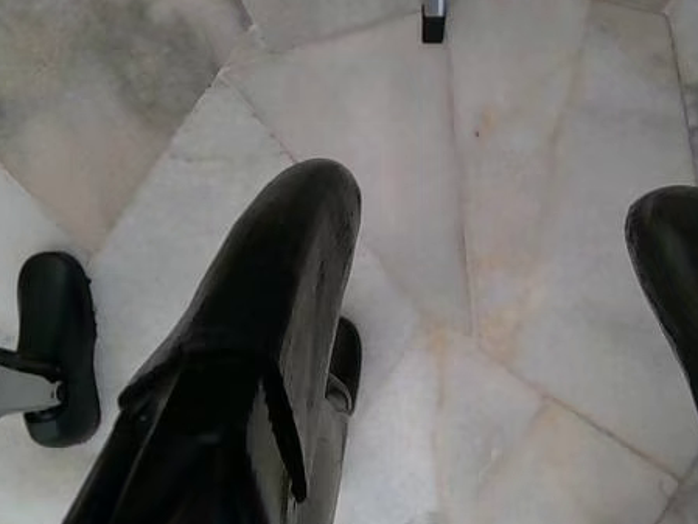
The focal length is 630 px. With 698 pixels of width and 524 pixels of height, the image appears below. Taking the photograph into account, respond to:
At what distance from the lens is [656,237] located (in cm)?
9.0

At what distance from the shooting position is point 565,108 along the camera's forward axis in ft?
2.016

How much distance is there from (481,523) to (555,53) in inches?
19.16

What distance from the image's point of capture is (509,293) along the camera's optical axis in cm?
63.1

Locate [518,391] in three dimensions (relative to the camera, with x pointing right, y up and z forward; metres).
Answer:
(0.173, -0.132, 0.637)

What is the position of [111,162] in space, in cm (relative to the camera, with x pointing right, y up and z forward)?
(-24.1, 10.2, 65.6)

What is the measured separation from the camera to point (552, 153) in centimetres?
61.8

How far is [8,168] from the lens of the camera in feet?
2.185

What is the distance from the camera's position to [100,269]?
26.05 inches

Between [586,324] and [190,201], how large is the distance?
422 millimetres

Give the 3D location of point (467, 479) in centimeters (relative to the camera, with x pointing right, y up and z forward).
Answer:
(12.2, -22.2, 64.8)

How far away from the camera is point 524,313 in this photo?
0.631m

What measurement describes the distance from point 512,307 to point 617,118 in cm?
22.1

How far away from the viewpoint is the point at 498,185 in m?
0.624

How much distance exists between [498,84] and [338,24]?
0.175 meters

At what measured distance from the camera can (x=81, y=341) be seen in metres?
0.637

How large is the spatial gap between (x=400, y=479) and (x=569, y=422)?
0.183 meters

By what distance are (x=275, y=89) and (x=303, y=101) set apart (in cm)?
3.1
